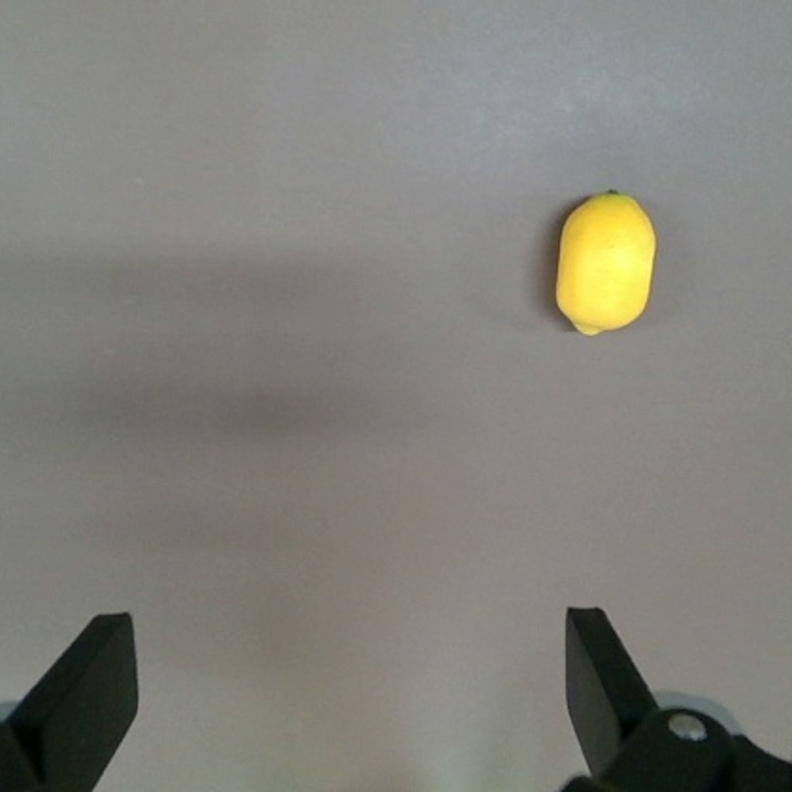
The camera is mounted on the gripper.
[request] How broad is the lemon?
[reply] 2.3 inches
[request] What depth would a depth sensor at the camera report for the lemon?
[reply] The lemon sits about 17.4 inches away.
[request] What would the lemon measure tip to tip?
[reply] It's 3.5 inches long.
